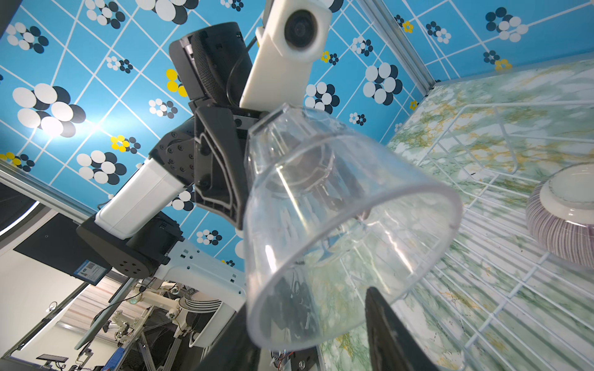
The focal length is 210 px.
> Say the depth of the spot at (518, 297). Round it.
10 in.
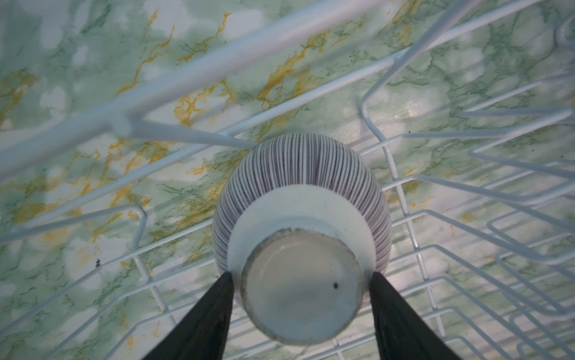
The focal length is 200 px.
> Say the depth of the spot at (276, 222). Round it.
3 in.
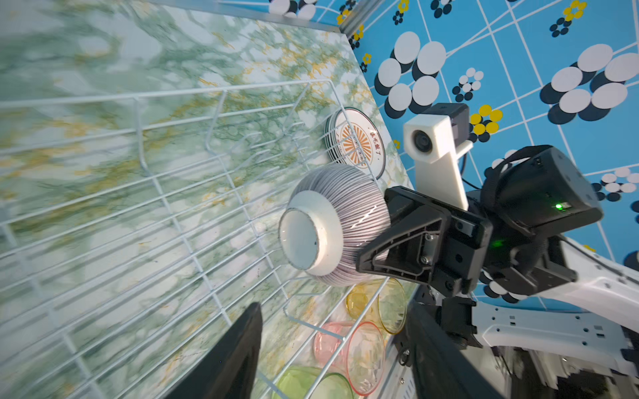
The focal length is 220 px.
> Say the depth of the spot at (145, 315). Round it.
10 in.
